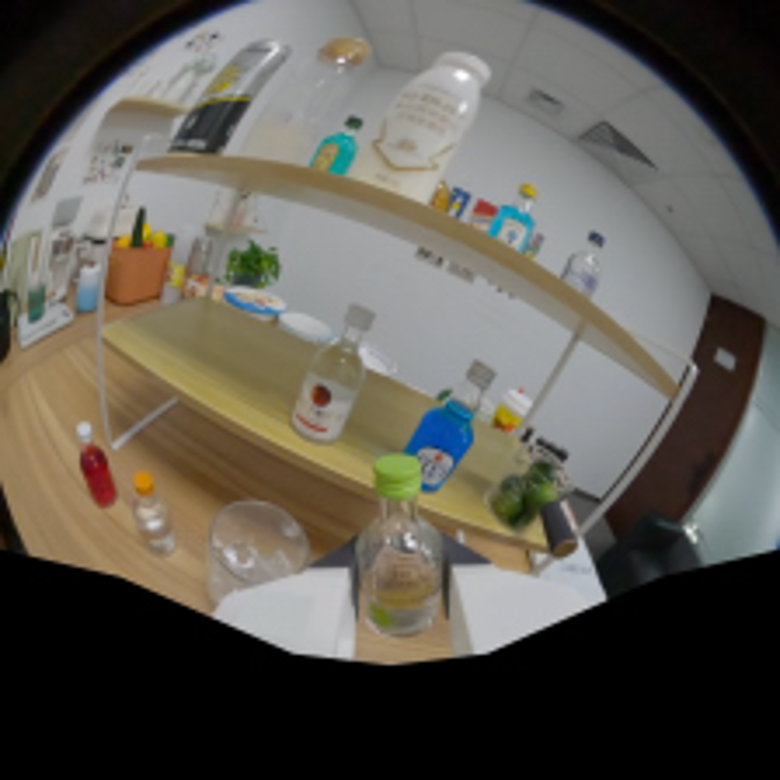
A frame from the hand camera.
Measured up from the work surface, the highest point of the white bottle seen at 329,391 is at 25.1 cm.
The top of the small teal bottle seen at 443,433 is 25.2 cm above the work surface.
